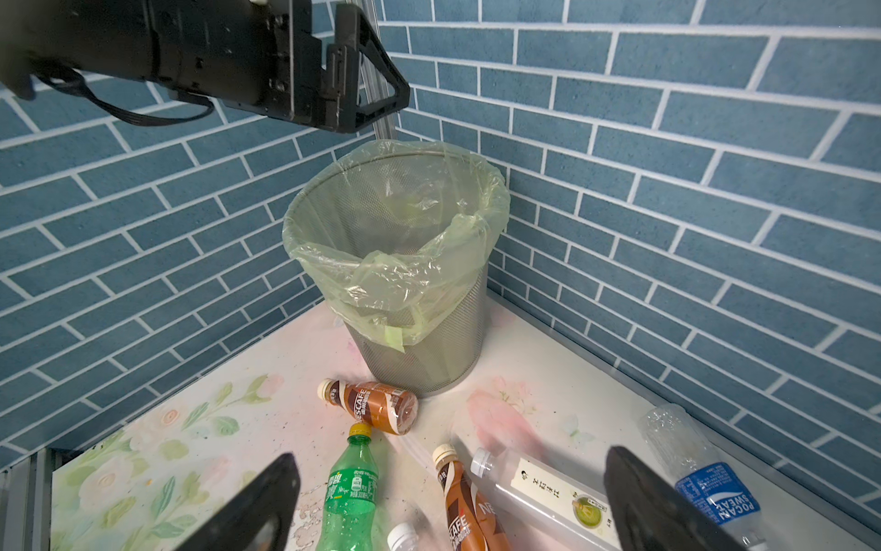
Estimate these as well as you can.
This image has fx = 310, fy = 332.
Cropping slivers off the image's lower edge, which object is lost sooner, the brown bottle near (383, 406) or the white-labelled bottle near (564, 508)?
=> The white-labelled bottle
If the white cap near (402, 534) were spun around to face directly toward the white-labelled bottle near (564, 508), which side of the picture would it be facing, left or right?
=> Right
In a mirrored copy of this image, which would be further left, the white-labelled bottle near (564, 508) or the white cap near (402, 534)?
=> The white-labelled bottle
